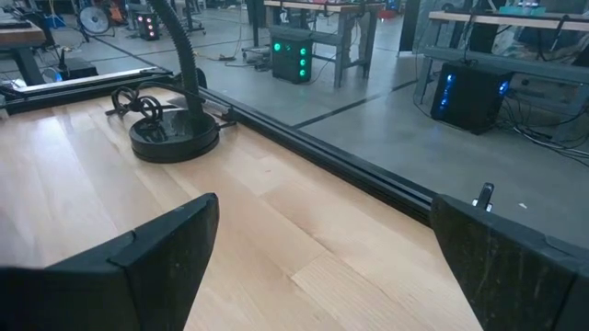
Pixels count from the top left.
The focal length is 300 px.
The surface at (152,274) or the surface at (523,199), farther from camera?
The surface at (523,199).

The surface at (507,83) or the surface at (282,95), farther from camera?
The surface at (282,95).

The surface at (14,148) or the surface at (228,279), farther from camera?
The surface at (14,148).

